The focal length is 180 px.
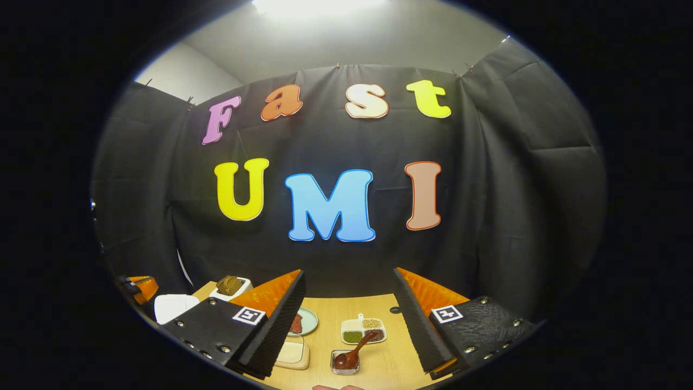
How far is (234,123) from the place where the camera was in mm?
664

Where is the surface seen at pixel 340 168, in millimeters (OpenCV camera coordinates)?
(-29, -129, 661)

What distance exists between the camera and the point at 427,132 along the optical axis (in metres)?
0.652

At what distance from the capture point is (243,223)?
0.669 metres

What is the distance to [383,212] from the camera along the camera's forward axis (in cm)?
65.3

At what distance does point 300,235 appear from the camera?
66.5 centimetres

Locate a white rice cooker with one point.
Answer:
[173,306]

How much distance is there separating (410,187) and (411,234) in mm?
214

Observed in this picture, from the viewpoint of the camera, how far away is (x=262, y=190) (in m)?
0.667

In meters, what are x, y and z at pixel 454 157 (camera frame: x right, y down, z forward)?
(0.470, -0.201, 0.644)

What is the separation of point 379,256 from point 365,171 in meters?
0.385

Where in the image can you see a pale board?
(292, 353)

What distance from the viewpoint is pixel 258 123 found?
667mm

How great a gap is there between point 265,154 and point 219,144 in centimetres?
30.8

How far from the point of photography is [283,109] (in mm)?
669

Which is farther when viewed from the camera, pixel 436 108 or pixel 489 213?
pixel 436 108

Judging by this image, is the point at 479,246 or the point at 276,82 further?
the point at 276,82

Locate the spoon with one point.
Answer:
(354, 353)

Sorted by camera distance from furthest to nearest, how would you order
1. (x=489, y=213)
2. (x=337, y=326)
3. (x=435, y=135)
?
(x=435, y=135)
(x=489, y=213)
(x=337, y=326)

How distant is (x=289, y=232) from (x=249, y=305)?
2.048 ft
